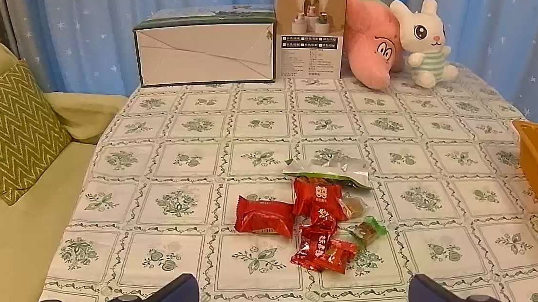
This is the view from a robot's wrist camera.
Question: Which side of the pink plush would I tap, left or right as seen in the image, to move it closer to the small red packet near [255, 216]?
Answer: right

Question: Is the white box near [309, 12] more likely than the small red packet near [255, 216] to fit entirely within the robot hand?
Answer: no

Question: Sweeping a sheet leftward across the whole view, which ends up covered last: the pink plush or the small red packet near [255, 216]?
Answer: the small red packet

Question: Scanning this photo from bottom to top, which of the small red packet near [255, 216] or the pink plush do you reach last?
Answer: the pink plush

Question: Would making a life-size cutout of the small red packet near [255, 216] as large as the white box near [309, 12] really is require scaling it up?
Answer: yes

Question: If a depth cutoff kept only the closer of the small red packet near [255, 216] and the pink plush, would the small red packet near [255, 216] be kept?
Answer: yes

